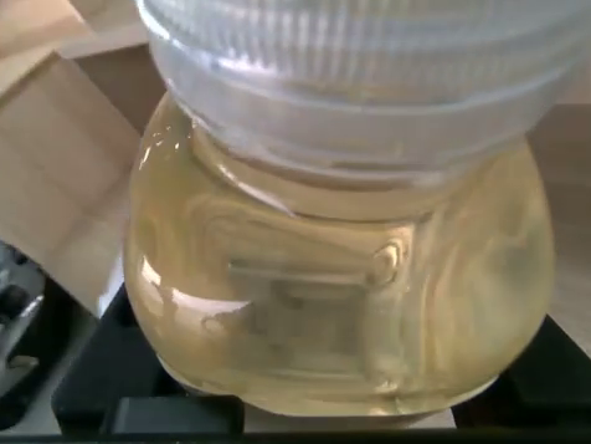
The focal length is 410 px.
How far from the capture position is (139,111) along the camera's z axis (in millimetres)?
856

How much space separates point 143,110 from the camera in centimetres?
86.0

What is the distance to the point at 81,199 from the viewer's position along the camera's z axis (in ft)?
2.680

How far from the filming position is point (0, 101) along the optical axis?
672 millimetres

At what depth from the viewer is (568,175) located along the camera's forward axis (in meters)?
0.419

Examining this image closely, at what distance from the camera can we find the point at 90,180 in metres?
0.823

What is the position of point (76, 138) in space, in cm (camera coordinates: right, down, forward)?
(-44.2, -16.8, 78.2)

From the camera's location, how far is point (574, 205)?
0.395m

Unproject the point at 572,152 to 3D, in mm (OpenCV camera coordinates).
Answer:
(284, -72, 434)

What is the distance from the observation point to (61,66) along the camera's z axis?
731 millimetres

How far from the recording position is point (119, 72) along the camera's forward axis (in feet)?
2.653

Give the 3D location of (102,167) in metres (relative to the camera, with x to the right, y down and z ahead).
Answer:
(-0.413, -0.117, 0.834)
